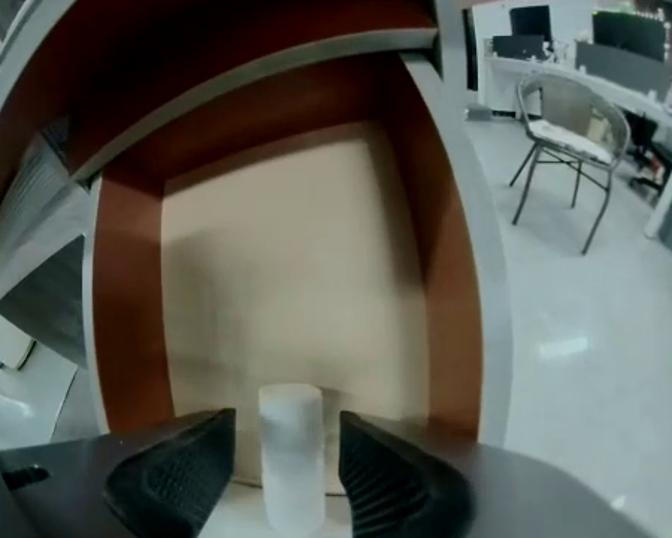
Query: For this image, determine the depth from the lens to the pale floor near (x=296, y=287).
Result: 11.8 cm
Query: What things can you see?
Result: I can see a gripper, a white cylinder, an open brown compartment with grey edges, a chair, desks and dark monitors.
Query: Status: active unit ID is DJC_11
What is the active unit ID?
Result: The active unit ID is DJC_11.
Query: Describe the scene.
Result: A gripper with two black fingers is at a white cylinder in front of an open compartment with reddish-brown sides and a beige back. To the right is an office-like room with a pale, shiny floor, a metal-framed chair and desks with dark screens.
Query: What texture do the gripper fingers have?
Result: The black fingers have a ridged, textured inner surface.
